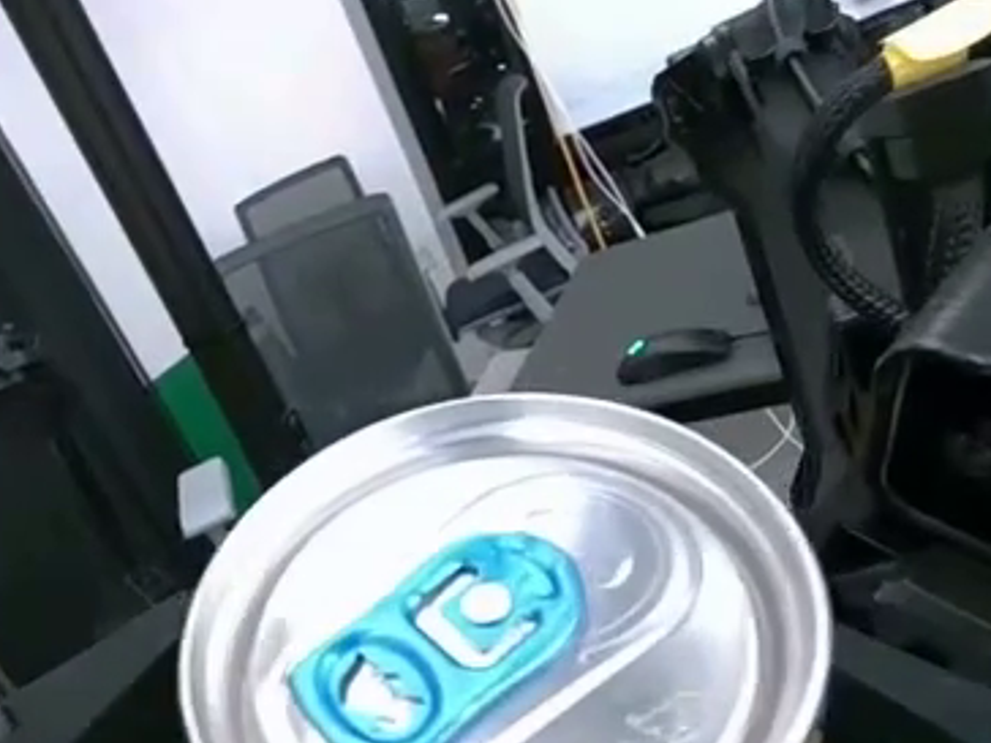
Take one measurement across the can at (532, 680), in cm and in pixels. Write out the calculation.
Real size ≈ 5.6 cm
Edge pixels: (181, 680), (826, 680)
Apparent size = 826 − 181 = 645 px
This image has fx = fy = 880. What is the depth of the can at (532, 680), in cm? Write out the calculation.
Depth = focal length × real size ÷ apparent size = 880 × 5.6 ÷ 645 = 7.6 cm
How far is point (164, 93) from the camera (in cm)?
256.9
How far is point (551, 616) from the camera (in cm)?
8.2
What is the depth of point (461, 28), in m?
2.77
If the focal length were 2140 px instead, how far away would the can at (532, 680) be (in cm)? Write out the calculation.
Depth = focal length × real size ÷ apparent size = 2140 × 5.6 ÷ 645 = 18.6 cm
